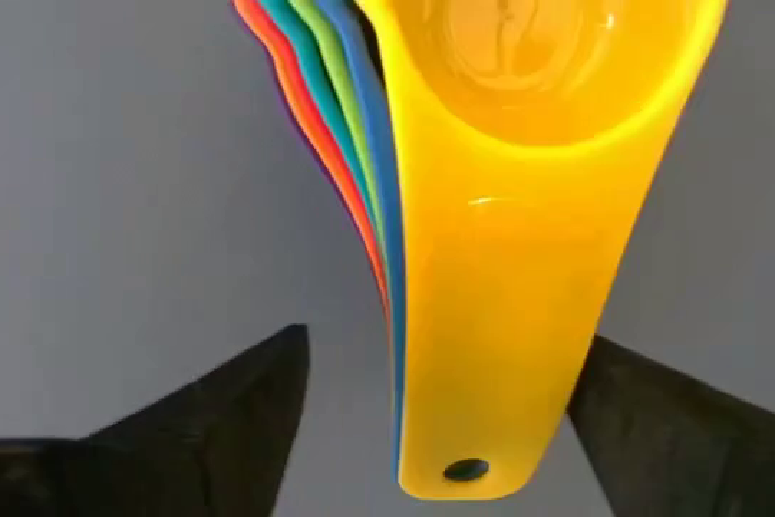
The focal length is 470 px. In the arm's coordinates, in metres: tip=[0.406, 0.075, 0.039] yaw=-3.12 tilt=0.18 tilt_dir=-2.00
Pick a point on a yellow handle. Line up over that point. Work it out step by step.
Yellow handle: at (504, 331)
Going straight down, the gripper lands at: (434, 343)
Gap right in the picture ≈ 0.006 m
Gap up in the picture ≈ 0.013 m
Picture right, in the arm's axes = (cos(yaw), sin(yaw)) = (cos(-3.12), sin(-3.12)) = (-1.000, -0.022)
Picture up, in the arm's axes = (-sin(yaw), cos(yaw)) = (0.022, -1.000)
Move = gap right · picture right + gap up · picture up = 0.006 · (-1.000, -0.022) + 0.013 · (0.022, -1.000) = (-0.006, -0.013) m
Goal = tip + move = (0.406, 0.075) + (-0.006, -0.013) = (0.400, 0.062) m
Length of the move = √((-0.006)² + (-0.013)²) = 0.014 m
Already lined up (within 0.02 m)? 0.014 < 0.02, so yes
